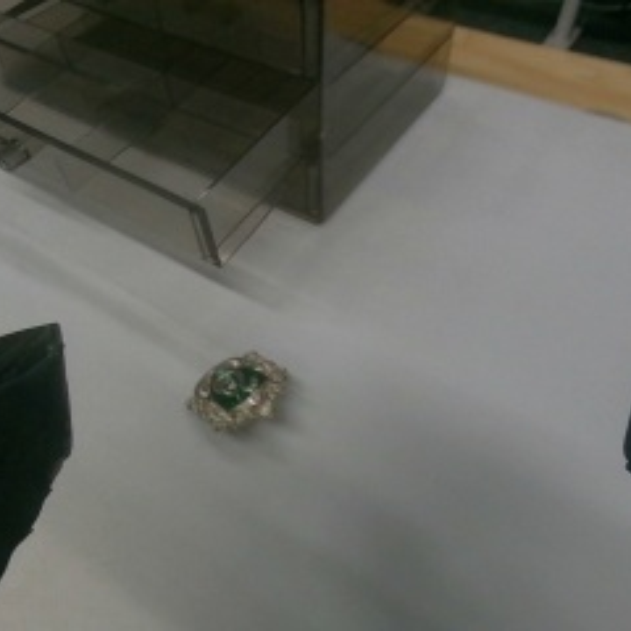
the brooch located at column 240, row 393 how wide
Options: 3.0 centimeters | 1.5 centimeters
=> 3.0 centimeters
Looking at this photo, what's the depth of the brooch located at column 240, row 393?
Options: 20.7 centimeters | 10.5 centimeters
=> 20.7 centimeters
